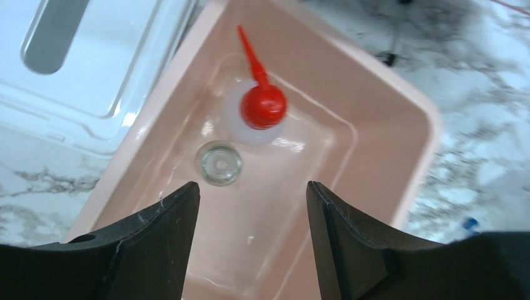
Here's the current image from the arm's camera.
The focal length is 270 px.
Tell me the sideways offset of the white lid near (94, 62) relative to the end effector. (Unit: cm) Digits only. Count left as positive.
17.2
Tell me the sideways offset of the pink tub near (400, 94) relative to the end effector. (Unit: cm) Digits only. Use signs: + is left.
-11.6
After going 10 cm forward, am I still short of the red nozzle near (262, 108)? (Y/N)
N.
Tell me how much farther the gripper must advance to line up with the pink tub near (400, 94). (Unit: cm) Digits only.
9.5
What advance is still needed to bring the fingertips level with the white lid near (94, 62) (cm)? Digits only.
17.2
